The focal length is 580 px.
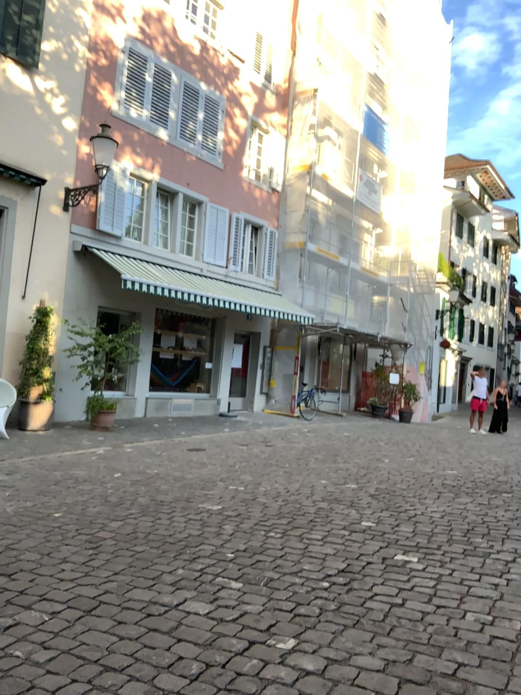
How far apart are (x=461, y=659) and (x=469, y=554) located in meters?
1.56

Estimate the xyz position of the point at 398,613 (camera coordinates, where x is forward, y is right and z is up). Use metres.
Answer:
(2.88, 0.69, -1.36)

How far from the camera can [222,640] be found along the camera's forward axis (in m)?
2.58

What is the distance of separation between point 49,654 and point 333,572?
1654 mm

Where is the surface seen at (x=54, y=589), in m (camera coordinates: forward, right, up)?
(3.18, -1.12, -1.37)

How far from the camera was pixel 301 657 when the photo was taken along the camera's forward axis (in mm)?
2420

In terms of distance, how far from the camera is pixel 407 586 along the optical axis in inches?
128

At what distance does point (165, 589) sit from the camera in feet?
10.4

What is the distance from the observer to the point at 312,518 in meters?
4.57

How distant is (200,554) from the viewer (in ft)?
12.3

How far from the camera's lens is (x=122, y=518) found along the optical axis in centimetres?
445

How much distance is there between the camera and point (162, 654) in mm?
2461

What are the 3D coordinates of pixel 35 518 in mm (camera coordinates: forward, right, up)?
(4383, -1696, -1351)

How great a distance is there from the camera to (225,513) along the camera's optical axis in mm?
4664
